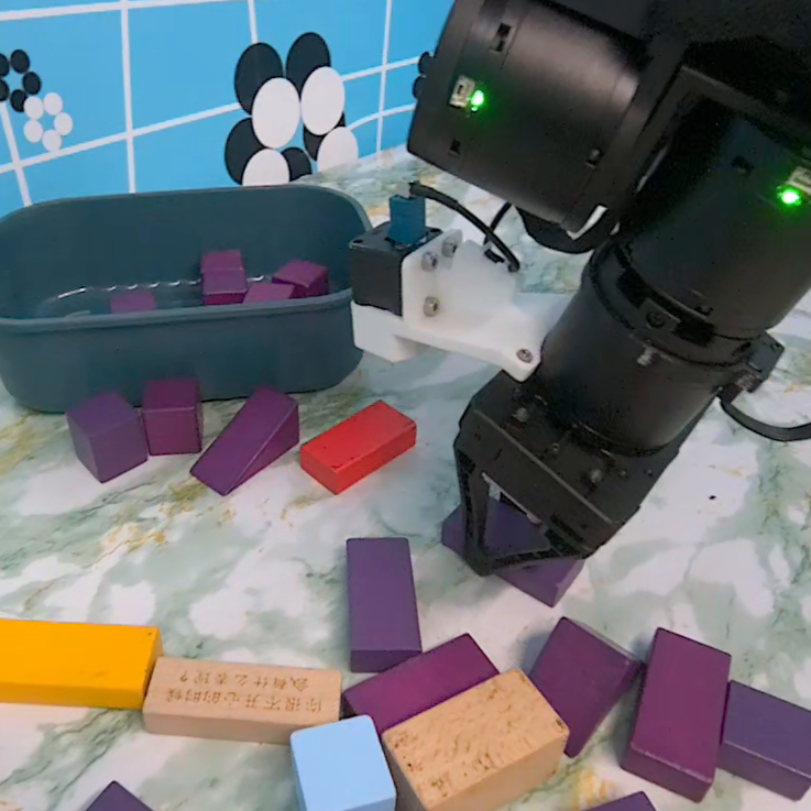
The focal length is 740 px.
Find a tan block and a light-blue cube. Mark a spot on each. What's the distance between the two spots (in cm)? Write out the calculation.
Tan block: pixel (478, 746), depth ≈ 25.3 cm
Light-blue cube: pixel (346, 784), depth ≈ 24.4 cm
Difference across the image ≈ 4.6 cm
Depth difference = 25.3 - 24.4 = 0.9 cm
Straight-line distance = √(difference across the image² + depth difference²) = √(4.6² + 0.9²) = 4.7 cm
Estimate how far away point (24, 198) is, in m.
0.572
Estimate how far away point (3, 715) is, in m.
0.298
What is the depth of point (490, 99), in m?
0.196
